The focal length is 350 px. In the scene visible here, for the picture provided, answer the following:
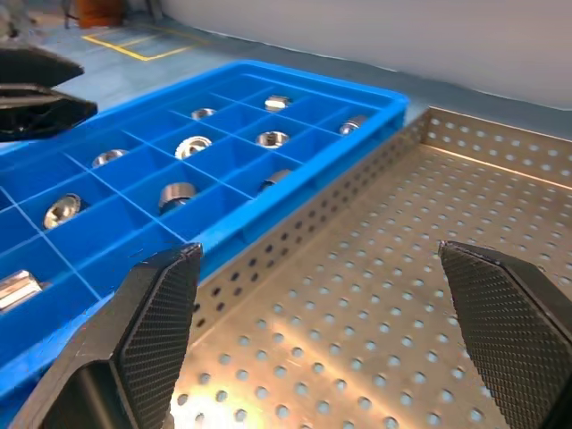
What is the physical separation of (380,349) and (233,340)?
92 mm

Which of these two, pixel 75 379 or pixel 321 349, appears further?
pixel 321 349

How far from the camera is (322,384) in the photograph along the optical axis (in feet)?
0.67

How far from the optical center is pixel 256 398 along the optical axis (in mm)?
199

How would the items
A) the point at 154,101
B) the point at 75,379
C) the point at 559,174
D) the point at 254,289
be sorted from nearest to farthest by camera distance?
the point at 75,379
the point at 254,289
the point at 559,174
the point at 154,101

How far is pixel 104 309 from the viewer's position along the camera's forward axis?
6.6 cm

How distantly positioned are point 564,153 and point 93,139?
467 millimetres

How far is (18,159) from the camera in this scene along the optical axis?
1.064ft

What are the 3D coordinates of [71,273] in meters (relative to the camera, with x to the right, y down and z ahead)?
(-0.128, 0.038, 0.217)

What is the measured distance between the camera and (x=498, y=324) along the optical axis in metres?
0.08

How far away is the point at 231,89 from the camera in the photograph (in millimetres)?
515

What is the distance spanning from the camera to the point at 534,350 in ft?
0.22

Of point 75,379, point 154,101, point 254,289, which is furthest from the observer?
point 154,101

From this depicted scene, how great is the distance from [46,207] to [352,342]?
26.7cm

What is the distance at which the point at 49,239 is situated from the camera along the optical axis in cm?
25.2

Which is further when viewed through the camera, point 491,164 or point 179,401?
point 491,164

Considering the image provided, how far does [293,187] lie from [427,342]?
0.14 metres

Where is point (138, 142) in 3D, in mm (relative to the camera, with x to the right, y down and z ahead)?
(-151, -75, 379)

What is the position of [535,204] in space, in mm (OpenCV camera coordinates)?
(233, -7, 318)

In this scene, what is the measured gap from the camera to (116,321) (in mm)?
63

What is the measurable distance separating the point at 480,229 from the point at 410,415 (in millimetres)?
174

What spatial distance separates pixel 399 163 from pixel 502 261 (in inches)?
12.35

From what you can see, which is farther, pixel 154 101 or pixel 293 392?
pixel 154 101
